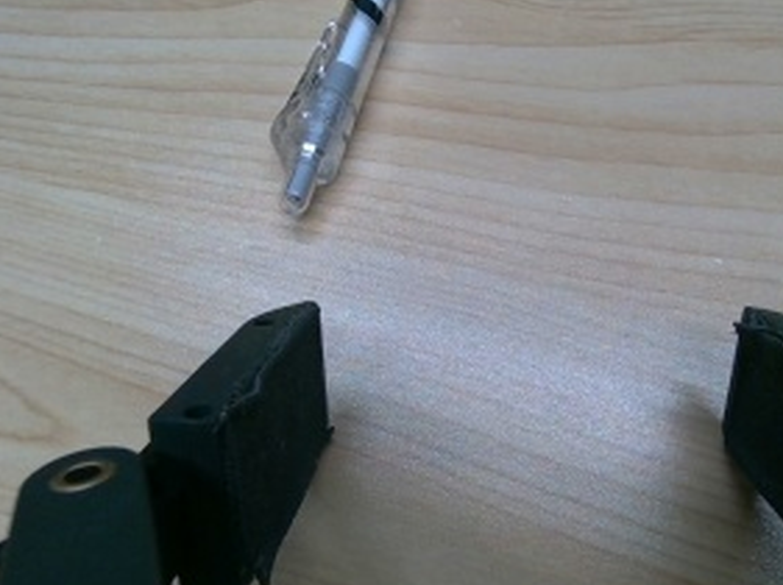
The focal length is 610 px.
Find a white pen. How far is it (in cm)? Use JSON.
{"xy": [319, 115], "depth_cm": 12.7}
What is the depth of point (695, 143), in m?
0.137
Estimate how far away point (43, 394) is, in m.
0.107
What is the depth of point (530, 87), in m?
0.145
